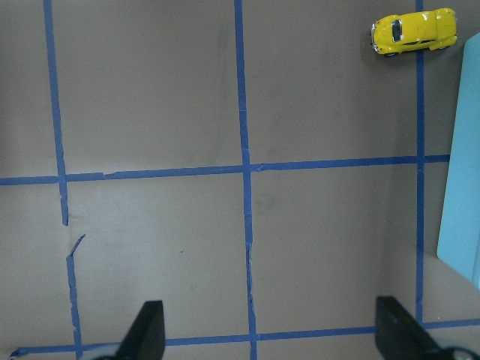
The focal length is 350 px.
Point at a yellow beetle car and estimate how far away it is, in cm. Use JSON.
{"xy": [397, 34], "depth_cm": 42.4}
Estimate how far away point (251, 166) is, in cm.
46.7
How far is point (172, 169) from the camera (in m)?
0.464
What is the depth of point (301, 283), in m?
0.485
